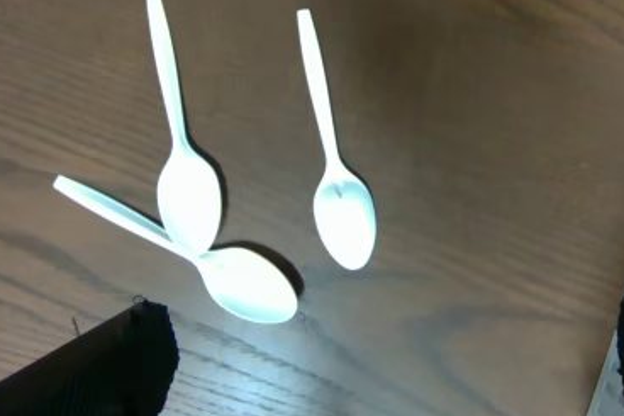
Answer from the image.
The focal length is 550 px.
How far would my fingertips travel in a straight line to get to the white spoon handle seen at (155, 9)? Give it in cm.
Around 32.1 centimetres

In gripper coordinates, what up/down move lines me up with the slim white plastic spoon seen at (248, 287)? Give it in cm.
Down: 15.9 centimetres

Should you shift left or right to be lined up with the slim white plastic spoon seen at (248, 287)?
Left

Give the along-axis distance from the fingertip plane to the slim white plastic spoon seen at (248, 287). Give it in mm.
Around 191 millimetres

